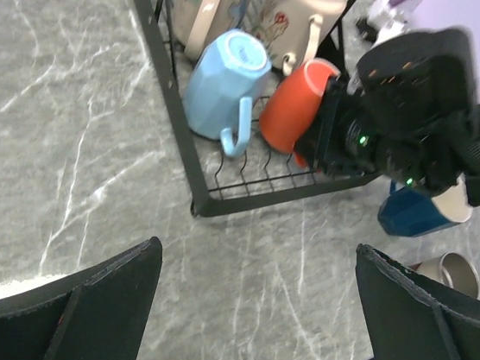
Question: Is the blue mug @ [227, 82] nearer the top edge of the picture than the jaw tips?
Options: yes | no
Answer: yes

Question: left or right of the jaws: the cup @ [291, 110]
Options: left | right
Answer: right

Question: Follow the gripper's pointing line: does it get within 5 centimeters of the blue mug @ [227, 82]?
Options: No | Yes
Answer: No

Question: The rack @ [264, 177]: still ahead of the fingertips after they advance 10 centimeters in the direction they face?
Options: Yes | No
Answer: Yes

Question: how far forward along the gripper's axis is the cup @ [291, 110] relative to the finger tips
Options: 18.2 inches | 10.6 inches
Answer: 10.6 inches

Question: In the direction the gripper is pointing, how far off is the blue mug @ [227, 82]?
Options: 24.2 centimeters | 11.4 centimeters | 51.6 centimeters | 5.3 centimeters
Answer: 24.2 centimeters

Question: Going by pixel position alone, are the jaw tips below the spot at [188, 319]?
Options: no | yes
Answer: no

